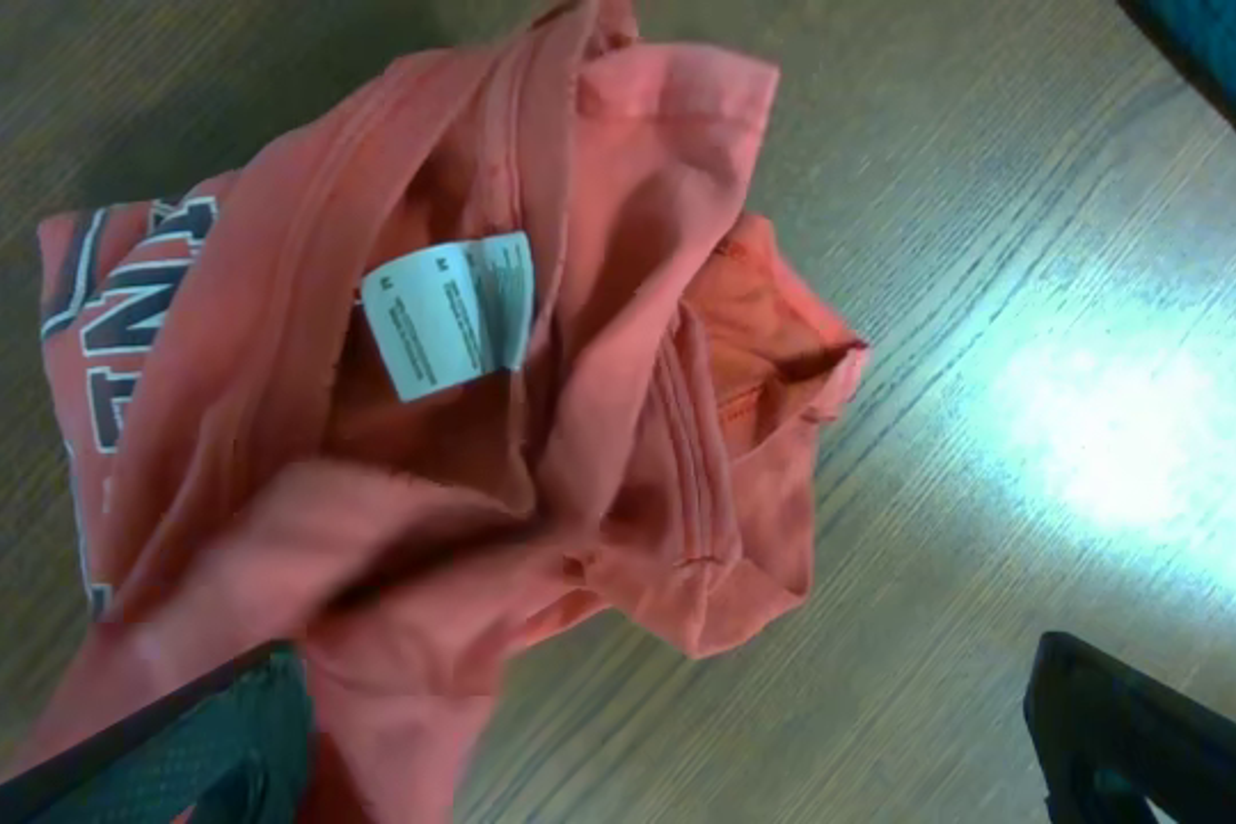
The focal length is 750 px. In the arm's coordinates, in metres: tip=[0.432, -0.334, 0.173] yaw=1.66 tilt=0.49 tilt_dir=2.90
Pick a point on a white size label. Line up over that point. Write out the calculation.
White size label: at (447, 296)
Spot straight below the gripper: (589, 508)
Error right in the image ≈ -0.038 m
Error up in the image ≈ 0.060 m
Image right, in the arm's axes = (cos(yaw), sin(yaw)) = (cos(1.66), sin(1.66)) = (-0.089, 0.996)
Image up, in the arm's axes = (-sin(yaw), cos(yaw)) = (-0.996, -0.089)
Move = error right × image right + error up × image up = -0.038 × (-0.089, 0.996) + 0.060 × (-0.996, -0.089) = (-0.056, -0.043) m
Target = tip + move = (0.432, -0.334) + (-0.056, -0.043) = (0.376, -0.377) m
Distance to move = √((-0.056)² + (-0.043)²) = 0.071 m
Lined up before moving (within 0.02 m)? 0.071 ≥ 0.02, so no
